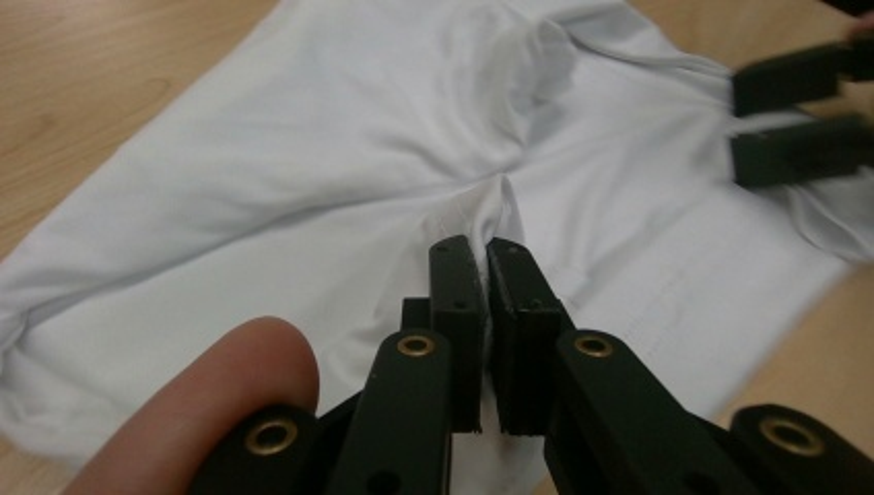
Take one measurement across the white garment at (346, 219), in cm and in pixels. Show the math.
Real size ≈ 25.4 cm
Opposite edges: (19, 245), (739, 188)
Apparent size = √((739 − 19)² + (245 − 188)²) = 722 px
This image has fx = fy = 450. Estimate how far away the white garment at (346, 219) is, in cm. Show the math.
Distance = focal length × real size / apparent size = 450 × 25.4 / 722 = 15.8 cm
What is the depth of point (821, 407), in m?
0.139
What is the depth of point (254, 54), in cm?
16.6
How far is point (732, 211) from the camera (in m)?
0.182
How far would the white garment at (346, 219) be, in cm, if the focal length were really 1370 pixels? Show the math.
Distance = focal length × real size / apparent size = 1370 × 25.4 / 722 = 48.2 cm
